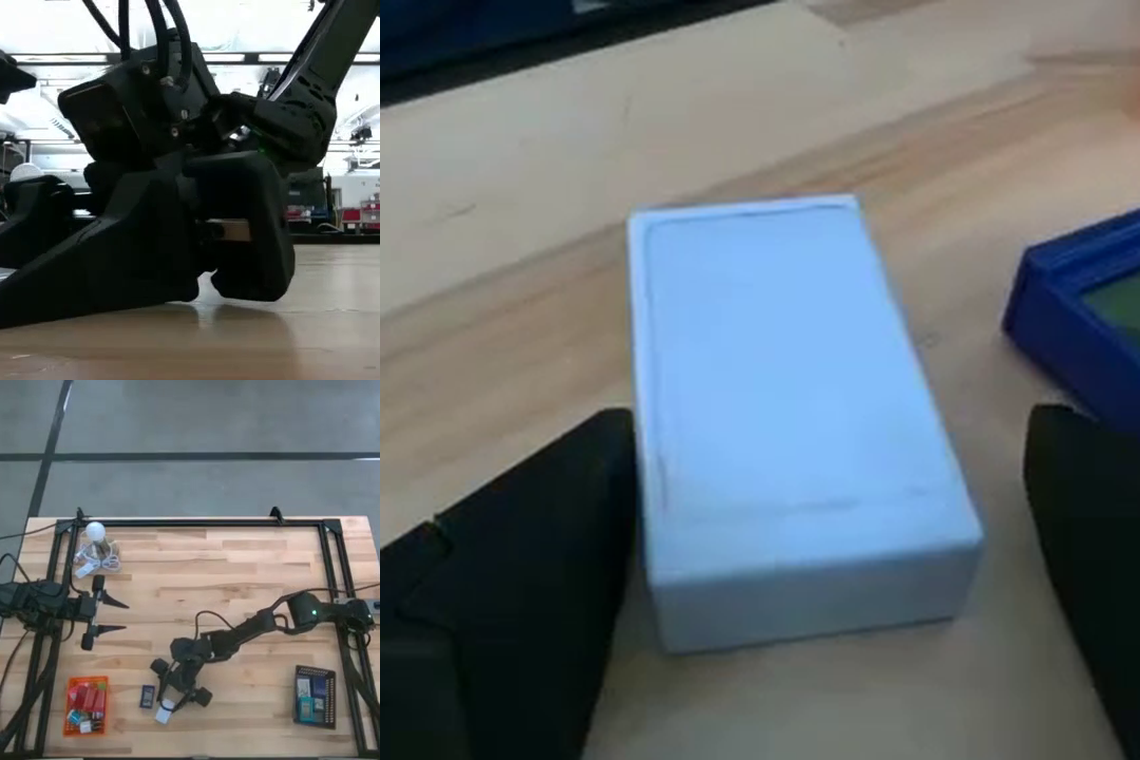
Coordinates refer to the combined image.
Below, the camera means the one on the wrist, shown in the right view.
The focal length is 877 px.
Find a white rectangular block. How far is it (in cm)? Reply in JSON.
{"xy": [789, 422], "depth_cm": 9.7}
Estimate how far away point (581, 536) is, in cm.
8.2
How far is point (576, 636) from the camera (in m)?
0.082
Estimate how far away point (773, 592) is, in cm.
8.6
